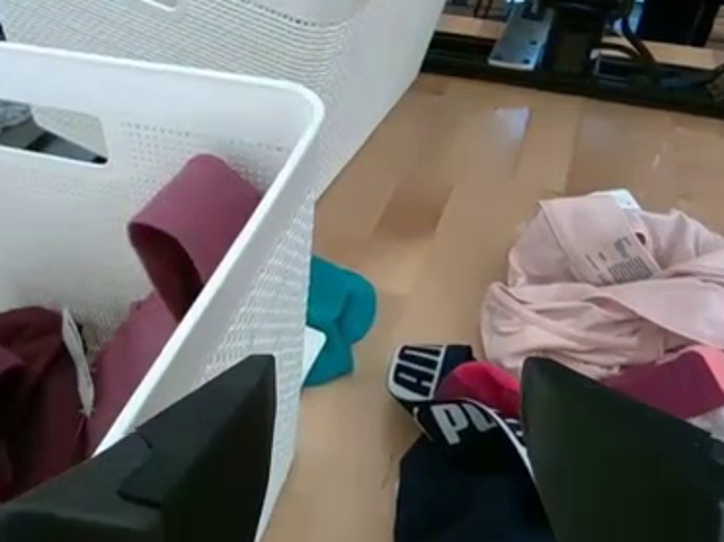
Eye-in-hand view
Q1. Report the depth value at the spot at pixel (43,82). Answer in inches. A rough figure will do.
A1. Its depth is about 10 inches.

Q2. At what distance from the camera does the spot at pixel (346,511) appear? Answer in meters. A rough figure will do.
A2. It's 0.34 meters away.

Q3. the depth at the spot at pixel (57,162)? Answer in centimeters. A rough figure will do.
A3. 29 centimeters, roughly.

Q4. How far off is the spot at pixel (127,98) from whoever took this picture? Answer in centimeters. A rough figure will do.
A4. It's about 25 centimeters away.

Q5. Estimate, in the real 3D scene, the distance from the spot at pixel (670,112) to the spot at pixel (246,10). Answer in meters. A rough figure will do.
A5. About 0.50 meters.

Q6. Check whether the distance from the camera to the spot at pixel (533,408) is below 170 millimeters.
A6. Yes

